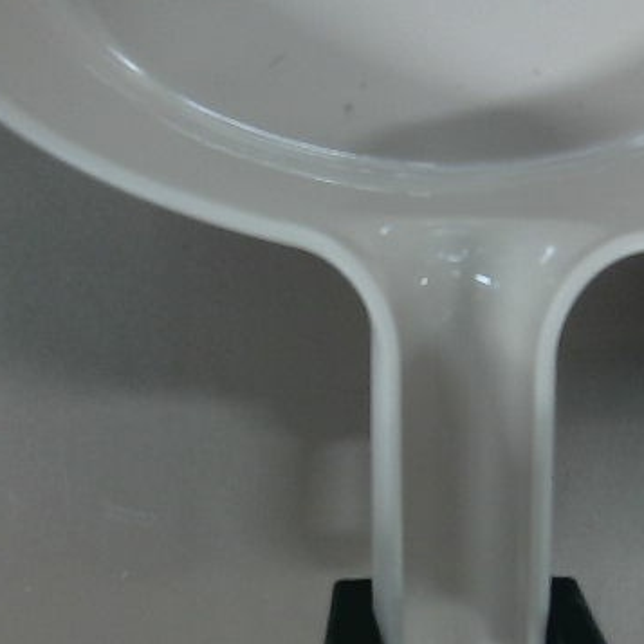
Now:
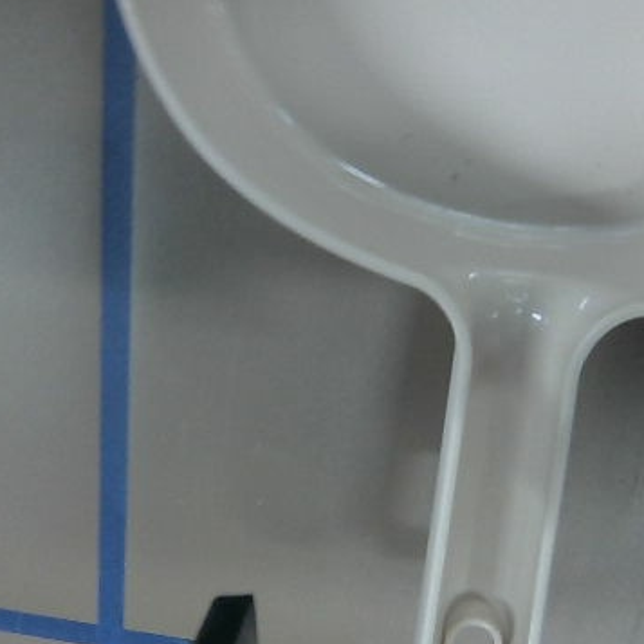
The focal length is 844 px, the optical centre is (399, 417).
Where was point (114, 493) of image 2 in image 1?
out of view
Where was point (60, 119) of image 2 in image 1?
out of view
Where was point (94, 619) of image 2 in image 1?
out of view
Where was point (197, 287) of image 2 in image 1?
out of view
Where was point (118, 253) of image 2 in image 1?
out of view
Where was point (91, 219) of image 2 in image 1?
out of view
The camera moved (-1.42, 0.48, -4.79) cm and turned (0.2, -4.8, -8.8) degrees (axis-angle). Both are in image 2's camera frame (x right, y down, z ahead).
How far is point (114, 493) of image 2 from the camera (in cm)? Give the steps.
In image 1: out of view, so can't triangulate
Depth by eye ~ 29.5 cm
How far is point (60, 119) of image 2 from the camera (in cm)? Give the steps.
In image 1: out of view, so can't triangulate
Depth by eye ~ 25.6 cm
